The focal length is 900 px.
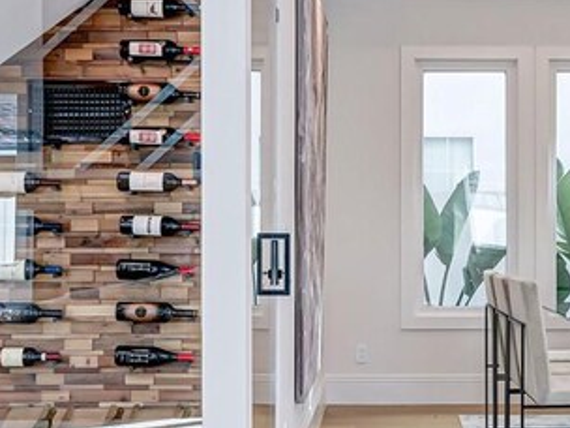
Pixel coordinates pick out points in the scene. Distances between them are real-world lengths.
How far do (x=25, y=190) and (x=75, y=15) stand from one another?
0.75m

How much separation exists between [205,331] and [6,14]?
1.77 meters

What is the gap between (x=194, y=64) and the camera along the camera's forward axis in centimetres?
388

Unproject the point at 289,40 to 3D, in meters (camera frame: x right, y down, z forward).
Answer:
(0.03, -0.74, 3.93)

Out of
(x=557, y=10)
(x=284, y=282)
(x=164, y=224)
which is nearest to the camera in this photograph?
(x=284, y=282)

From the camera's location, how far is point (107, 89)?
3911 mm

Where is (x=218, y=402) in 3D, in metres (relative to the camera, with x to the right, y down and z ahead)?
(-0.19, 0.56, 2.70)

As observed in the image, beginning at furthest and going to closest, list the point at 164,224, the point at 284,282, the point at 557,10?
the point at 557,10
the point at 164,224
the point at 284,282

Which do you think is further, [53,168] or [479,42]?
[479,42]

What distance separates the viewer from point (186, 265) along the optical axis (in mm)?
3906

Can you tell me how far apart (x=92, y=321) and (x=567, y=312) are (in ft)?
11.5

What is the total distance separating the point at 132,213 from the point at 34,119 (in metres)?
0.56

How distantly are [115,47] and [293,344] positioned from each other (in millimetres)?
1462

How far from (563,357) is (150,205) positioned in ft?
7.83

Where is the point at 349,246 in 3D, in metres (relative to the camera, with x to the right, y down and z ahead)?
(0.45, 0.23, 6.25)

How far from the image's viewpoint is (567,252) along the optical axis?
242 inches

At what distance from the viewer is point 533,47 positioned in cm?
615

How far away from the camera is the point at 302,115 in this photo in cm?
411

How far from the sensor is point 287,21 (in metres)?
3.89

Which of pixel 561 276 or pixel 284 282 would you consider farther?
pixel 561 276

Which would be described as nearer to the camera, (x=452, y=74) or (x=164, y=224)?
(x=164, y=224)

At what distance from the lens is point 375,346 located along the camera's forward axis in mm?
6213

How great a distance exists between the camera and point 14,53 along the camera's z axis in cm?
393
